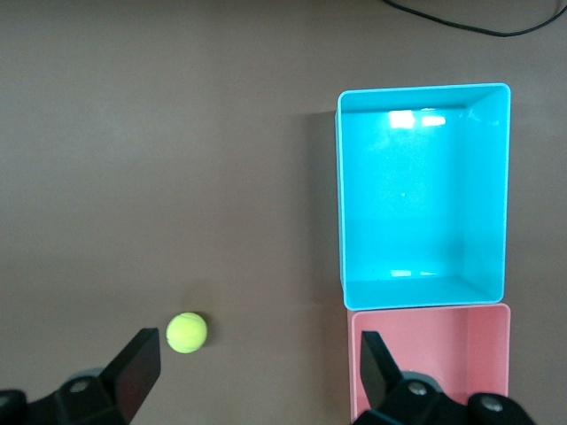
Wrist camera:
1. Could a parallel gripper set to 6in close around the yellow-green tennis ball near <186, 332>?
Yes
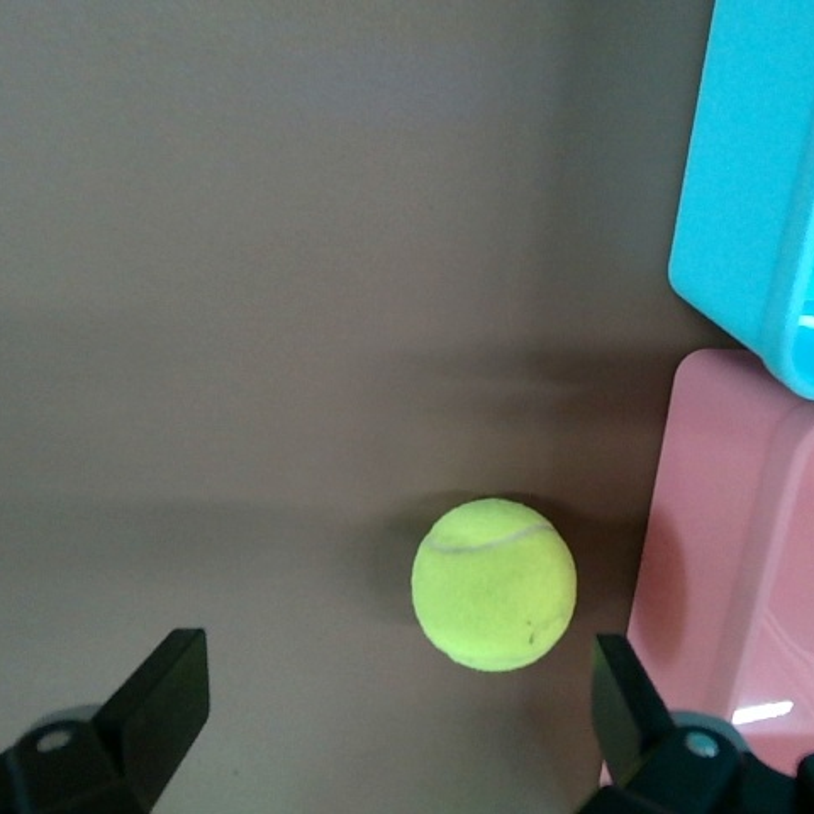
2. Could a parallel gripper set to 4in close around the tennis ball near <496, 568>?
Yes
